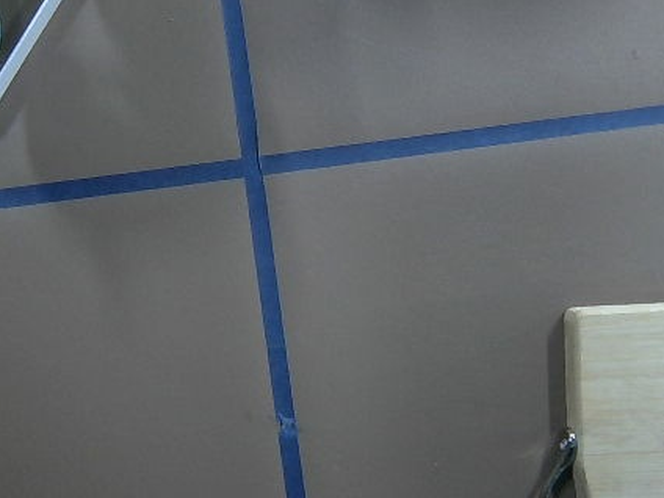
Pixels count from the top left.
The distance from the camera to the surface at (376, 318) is 38 cm.
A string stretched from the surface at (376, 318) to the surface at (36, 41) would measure 22 cm.
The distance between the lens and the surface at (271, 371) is 38 cm.
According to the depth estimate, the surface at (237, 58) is 37 cm from the camera.
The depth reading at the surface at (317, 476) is 38 cm.
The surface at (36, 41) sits 36 cm from the camera.
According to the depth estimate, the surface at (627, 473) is 38 cm from the camera.
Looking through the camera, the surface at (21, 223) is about 37 cm away.
